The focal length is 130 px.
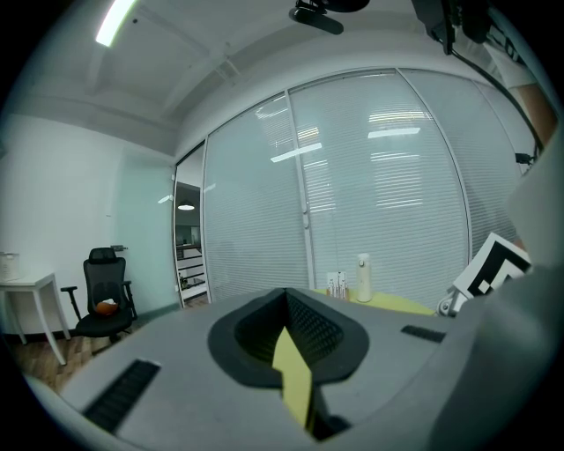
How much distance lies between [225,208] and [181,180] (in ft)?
5.52

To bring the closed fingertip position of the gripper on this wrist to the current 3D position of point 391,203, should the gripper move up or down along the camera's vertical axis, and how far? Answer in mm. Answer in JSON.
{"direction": "up", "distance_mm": 181}

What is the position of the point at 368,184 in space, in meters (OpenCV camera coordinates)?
(0.525, -0.245, 0.711)

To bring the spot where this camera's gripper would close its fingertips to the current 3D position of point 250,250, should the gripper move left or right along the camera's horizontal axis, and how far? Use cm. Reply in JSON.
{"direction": "left", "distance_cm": 27.0}

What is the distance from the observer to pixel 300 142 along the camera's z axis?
896mm

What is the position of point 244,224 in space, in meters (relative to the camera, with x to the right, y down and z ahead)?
(-0.322, -0.002, 1.086)

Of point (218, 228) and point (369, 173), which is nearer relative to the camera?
point (369, 173)

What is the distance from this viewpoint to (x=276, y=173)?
3.217ft

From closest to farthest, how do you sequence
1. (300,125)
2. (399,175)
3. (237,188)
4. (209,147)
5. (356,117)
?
(399,175), (356,117), (300,125), (237,188), (209,147)

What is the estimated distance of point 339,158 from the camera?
30.87 inches

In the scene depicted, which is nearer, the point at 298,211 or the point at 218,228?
the point at 298,211

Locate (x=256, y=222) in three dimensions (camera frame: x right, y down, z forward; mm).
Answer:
(-206, -16, 1036)

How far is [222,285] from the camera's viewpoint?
119.1 cm

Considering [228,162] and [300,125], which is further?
[228,162]

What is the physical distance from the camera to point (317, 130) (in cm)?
84.5

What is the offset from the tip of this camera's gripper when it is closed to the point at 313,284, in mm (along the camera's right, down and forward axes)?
(193, 342, 712)

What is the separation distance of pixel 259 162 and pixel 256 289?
41.95 inches

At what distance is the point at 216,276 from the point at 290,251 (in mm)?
868

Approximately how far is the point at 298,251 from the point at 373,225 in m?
0.51

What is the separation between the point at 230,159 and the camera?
1195 millimetres

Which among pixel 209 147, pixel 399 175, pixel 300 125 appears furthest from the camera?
pixel 209 147

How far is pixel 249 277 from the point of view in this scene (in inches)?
41.44

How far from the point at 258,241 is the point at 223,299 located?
773mm

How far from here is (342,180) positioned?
0.78 m

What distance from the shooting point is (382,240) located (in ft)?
2.20

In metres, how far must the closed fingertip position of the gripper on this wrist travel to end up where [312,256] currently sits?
0.76

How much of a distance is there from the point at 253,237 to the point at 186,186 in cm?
227.0
